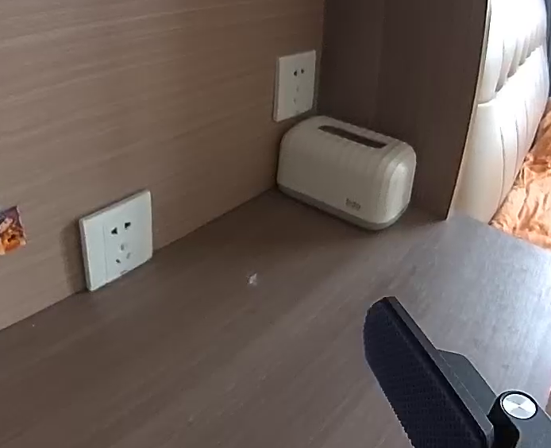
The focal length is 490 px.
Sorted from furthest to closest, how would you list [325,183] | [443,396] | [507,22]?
[507,22] > [325,183] > [443,396]

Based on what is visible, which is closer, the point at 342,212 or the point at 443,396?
the point at 443,396

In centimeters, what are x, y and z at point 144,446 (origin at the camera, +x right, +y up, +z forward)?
(-8.8, -16.7, 32.7)

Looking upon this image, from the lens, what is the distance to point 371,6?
59.0cm

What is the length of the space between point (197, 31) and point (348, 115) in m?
0.293

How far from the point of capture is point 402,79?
0.610 m

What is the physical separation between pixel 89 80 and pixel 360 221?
36.8 cm

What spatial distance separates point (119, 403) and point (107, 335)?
0.080 metres

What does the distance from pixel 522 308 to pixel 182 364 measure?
1.231 feet

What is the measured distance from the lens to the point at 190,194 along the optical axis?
0.546 meters

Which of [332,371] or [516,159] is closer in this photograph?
[332,371]

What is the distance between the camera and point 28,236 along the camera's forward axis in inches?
15.21

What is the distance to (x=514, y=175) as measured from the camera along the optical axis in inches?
46.68

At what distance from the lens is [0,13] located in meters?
0.285

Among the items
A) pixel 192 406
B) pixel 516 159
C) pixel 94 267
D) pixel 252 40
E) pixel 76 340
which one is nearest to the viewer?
pixel 192 406

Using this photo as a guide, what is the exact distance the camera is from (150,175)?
0.480 meters

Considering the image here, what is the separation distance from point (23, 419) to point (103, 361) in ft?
0.294

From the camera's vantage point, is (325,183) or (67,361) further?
(325,183)

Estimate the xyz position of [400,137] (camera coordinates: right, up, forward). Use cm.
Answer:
(17.3, 11.3, 64.6)

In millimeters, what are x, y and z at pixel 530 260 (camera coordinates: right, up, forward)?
(340, -55, 581)

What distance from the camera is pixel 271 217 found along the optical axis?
622mm

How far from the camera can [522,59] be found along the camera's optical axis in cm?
123.5

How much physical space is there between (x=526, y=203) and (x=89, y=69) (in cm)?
124.8
